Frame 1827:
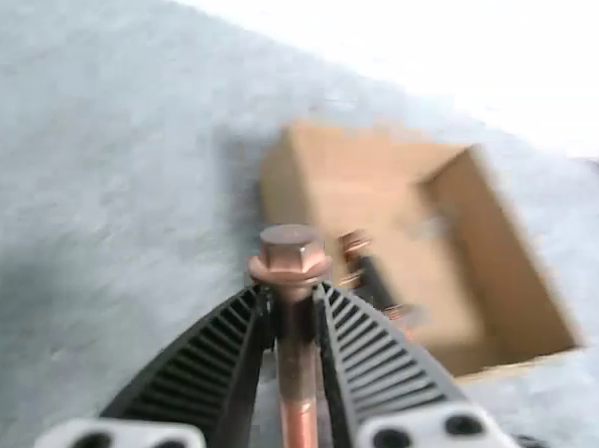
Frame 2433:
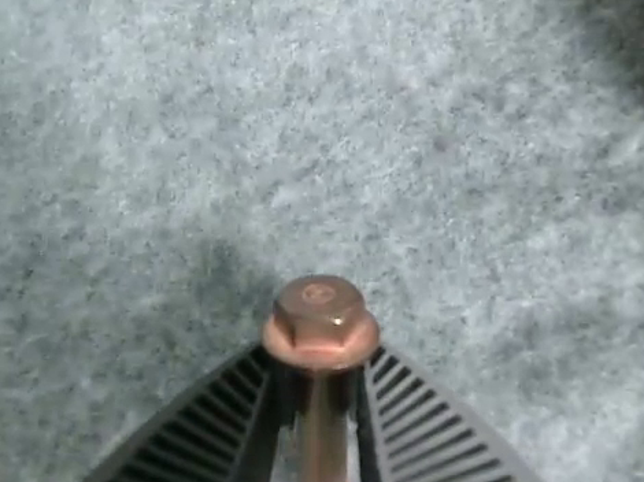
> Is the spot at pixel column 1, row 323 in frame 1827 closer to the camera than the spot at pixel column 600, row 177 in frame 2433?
nope
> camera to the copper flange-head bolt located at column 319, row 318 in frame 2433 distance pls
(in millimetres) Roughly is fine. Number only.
111
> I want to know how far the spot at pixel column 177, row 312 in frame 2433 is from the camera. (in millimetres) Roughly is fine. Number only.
174
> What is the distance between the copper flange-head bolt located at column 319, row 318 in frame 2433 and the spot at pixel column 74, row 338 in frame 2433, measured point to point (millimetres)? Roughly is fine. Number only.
98
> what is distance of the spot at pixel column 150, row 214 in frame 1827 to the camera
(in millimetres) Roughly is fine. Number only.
255
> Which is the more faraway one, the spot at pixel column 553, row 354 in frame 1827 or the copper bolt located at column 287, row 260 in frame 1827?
spot at pixel column 553, row 354 in frame 1827
